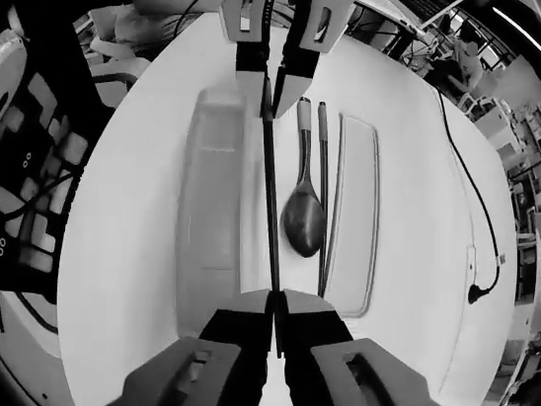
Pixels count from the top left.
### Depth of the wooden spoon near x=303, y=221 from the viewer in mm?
~176 millimetres

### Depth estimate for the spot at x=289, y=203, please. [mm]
~188 millimetres

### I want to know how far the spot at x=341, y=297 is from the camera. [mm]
~177 millimetres

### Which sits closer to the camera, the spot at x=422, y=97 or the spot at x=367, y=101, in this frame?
the spot at x=367, y=101

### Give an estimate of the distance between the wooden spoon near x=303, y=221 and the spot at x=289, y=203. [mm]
~23 millimetres

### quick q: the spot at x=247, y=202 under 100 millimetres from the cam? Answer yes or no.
no

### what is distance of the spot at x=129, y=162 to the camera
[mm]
~171 millimetres

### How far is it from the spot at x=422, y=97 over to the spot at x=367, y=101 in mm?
~220 millimetres

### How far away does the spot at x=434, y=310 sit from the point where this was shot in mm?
~193 millimetres

